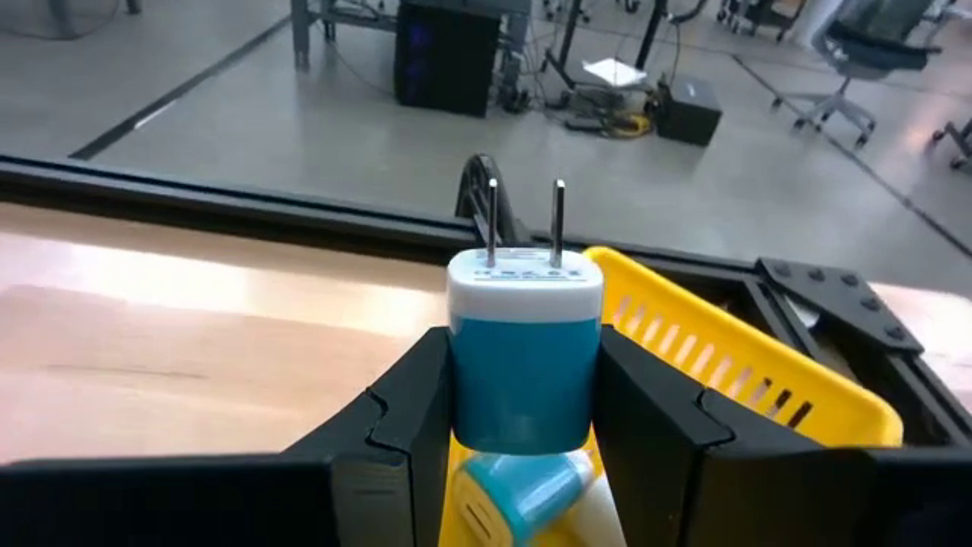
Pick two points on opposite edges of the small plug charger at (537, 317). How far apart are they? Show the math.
Actual size ≈ 2.8 cm
Opposite edges: (450, 317), (600, 317)
Apparent size = 600 − 450 = 150 px
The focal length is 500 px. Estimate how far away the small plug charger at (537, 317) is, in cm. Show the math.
Depth = focal length × actual size ÷ apparent size = 500 × 2.8 ÷ 150 = 9.3 cm
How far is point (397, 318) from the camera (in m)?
0.23
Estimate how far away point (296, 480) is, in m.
0.04
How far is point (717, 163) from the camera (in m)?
2.67
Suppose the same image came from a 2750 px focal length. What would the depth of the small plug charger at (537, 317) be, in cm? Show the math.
Depth = focal length × actual size ÷ apparent size = 2750 × 2.8 ÷ 150 = 51.3 cm
